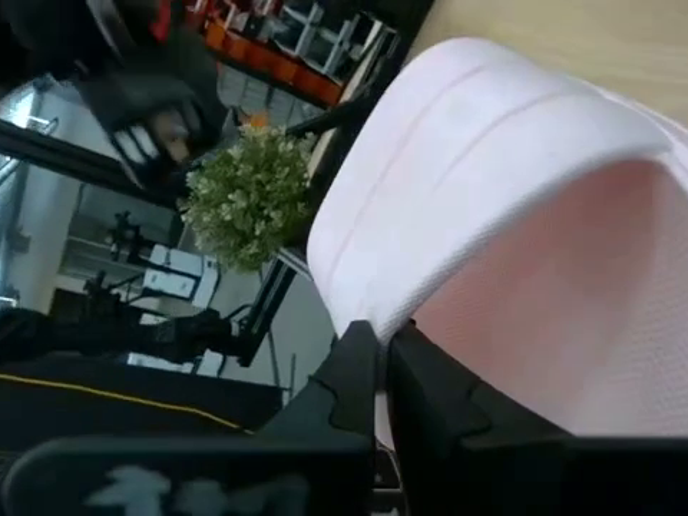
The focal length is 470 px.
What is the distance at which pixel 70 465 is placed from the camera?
0.113 ft

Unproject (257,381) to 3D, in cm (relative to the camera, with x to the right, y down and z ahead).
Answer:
(-58.2, 82.9, 308.0)

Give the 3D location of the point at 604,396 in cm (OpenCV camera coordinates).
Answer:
(7.8, 4.2, 14.0)

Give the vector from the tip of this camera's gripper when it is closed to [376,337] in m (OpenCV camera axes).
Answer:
(-0.001, -0.003, -0.014)

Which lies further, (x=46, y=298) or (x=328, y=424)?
(x=46, y=298)

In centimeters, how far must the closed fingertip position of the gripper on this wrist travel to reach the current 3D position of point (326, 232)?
4.1

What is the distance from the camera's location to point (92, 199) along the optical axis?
4.51 meters

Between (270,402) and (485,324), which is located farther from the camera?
(270,402)

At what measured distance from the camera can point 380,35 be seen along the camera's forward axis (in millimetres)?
686

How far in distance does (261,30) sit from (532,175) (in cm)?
234.3

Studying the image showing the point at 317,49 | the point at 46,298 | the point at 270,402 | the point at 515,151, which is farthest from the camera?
the point at 46,298

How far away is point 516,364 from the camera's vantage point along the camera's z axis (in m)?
0.16

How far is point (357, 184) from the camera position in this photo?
13.6 cm

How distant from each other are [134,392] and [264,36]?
1.94 m

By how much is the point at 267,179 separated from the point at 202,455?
0.52 meters

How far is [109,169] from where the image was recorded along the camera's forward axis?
613mm

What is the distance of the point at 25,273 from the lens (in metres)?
4.14

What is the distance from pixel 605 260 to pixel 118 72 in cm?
20.5

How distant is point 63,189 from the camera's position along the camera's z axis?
428.3cm

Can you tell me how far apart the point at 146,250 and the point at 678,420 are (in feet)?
16.65

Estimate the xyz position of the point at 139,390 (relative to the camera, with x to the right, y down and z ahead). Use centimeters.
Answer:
(-111.0, 71.9, 247.4)

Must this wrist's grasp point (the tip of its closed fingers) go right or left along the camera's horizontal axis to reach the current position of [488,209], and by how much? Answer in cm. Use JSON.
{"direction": "right", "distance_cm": 2.1}

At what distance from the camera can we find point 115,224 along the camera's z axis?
461.5 cm

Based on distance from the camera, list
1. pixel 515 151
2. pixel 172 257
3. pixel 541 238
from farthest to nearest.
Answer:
pixel 172 257
pixel 541 238
pixel 515 151

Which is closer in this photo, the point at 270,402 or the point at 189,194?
the point at 189,194

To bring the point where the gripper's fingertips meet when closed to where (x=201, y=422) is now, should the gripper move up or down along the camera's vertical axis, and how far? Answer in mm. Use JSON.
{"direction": "down", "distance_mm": 878}

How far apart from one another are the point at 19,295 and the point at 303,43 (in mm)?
3641
